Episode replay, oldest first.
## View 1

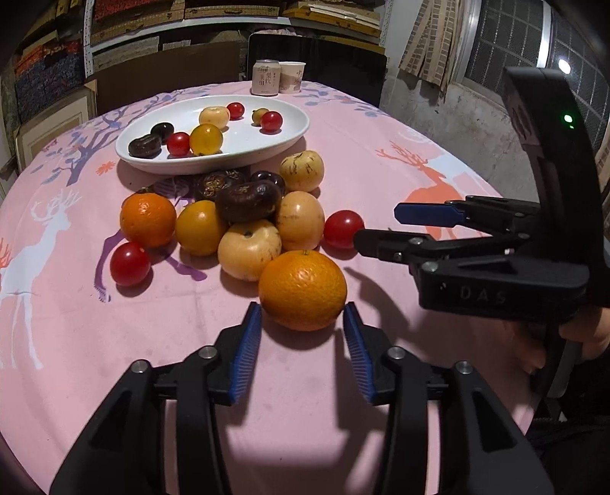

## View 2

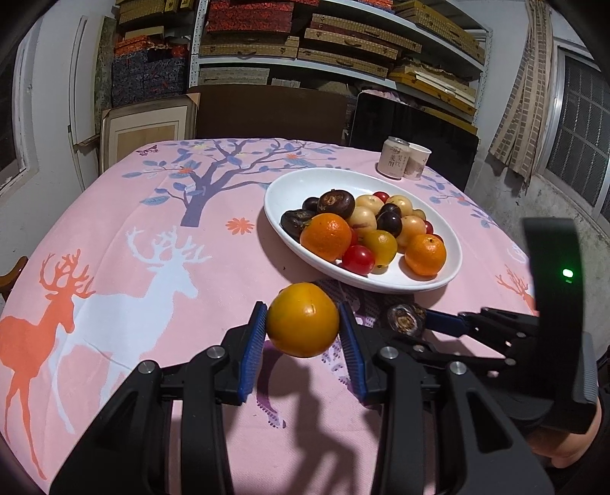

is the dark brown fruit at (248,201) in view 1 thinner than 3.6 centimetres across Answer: yep
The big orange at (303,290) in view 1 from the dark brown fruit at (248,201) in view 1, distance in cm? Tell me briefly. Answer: I'd say 6.0 centimetres.
